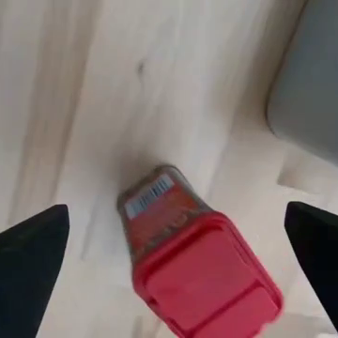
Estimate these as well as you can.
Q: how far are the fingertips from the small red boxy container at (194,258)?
2.1 centimeters
